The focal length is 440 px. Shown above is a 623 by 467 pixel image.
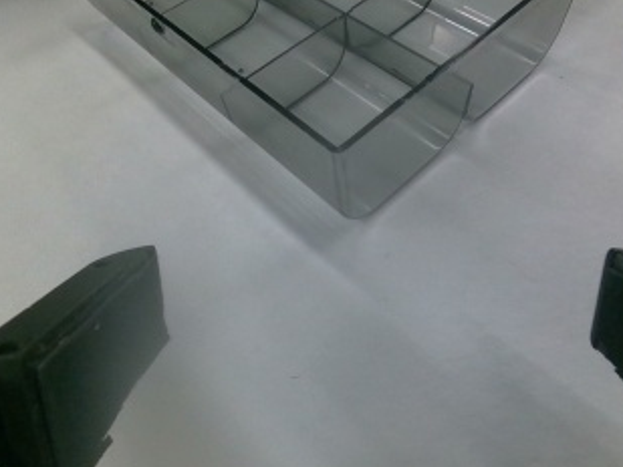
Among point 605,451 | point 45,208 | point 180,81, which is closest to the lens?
point 605,451

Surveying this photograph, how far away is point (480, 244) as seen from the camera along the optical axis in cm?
14.1

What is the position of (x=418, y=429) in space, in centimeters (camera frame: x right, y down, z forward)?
(2.9, 5.4, 11.8)

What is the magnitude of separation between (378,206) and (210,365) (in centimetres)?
7.6

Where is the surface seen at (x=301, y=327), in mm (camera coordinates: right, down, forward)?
(-3, 29, 137)

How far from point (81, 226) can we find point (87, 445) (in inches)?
4.79

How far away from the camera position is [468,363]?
0.124 metres

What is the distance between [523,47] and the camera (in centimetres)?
15.8

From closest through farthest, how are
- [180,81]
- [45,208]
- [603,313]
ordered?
[603,313] → [45,208] → [180,81]

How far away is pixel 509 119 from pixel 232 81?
0.105m

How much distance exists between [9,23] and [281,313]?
231mm

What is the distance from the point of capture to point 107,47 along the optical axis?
0.731 feet

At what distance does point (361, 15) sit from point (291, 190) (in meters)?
0.104

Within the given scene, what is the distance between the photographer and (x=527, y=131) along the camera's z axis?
0.162 meters

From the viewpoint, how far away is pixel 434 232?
0.146 meters

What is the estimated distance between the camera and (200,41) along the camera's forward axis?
0.702 ft

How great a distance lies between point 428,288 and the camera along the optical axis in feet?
0.449

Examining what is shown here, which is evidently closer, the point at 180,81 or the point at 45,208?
the point at 45,208

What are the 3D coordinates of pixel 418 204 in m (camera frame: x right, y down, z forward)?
(0.038, -0.010, 0.152)

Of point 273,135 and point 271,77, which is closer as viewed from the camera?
point 273,135

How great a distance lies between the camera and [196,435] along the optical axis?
126 mm
